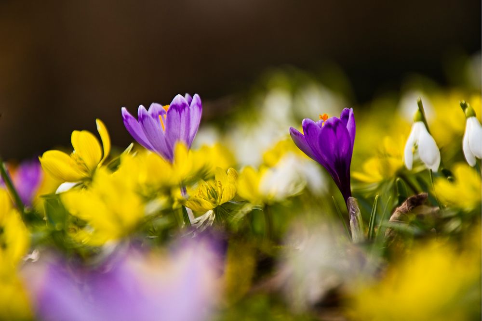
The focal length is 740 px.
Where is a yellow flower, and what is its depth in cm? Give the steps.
Position in the image: (105, 207)
Opposite edges: (80, 218), (137, 194)
Span in the image = sqrt((137 - 80)^2 + (218 - 194)^2) = 62 px
Real span: about 2.4 cm
Distance = focal length * real span / span in the image = 740 * 2.4 / 62 = 28.6 cm
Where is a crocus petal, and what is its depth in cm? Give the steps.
Position in the image: (338, 153)
Opposite edges: (331, 118), (346, 200)
Span in the image = sqrt((346 - 331)^2 + (200 - 118)^2) = 83 px
Real span: about 3.8 cm
Distance = focal length * real span / span in the image = 740 * 3.8 / 83 = 33.9 cm
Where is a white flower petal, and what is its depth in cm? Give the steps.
Position in the image: (410, 145)
Opposite edges: (406, 167), (416, 122)
Span in the image = sqrt((416 - 406)^2 + (167 - 122)^2) = 46 px
Real span: about 2.2 cm
Distance = focal length * real span / span in the image = 740 * 2.2 / 46 = 35.4 cm
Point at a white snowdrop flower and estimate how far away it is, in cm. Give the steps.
Position in the image: (421, 145)
Opposite edges: (415, 113), (433, 171)
Span in the image = sqrt((433 - 415)^2 + (171 - 113)^2) = 61 px
Real span: about 2.9 cm
Distance = focal length * real span / span in the image = 740 * 2.9 / 61 = 35.2 cm
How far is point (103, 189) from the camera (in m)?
0.29
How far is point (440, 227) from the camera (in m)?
0.31
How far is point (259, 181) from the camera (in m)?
0.35
